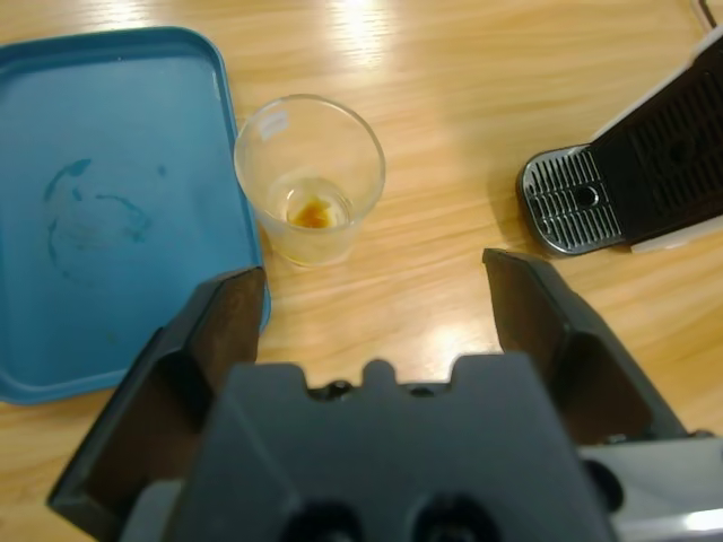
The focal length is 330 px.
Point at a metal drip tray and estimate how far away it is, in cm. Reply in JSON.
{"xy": [571, 200], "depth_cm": 25.8}
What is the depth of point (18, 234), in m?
0.208
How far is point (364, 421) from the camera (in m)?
0.049
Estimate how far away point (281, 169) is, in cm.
23.2
